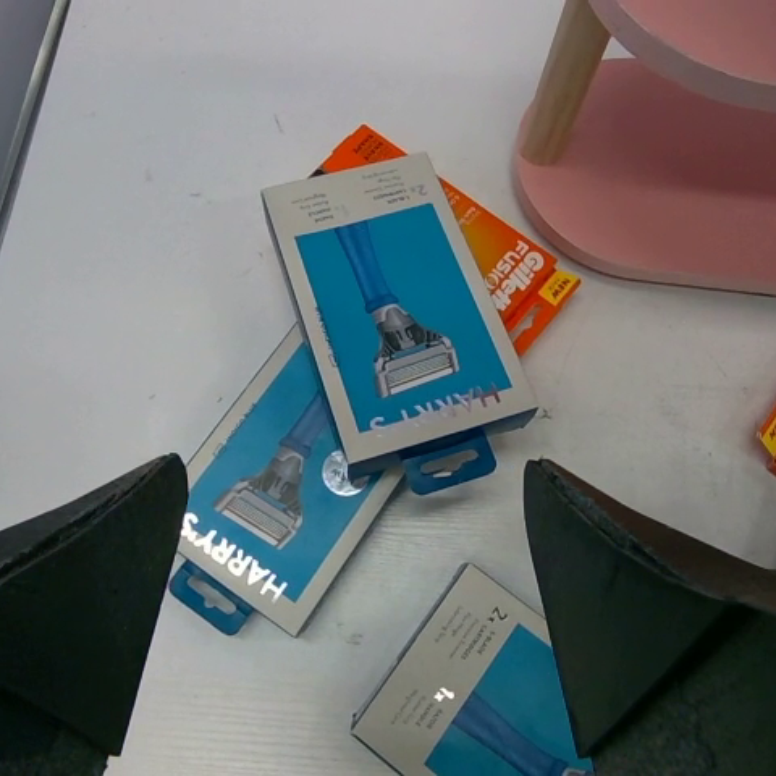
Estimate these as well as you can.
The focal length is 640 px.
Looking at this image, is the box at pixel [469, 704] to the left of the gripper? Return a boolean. False
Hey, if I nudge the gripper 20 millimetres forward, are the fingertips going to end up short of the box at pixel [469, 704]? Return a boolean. False
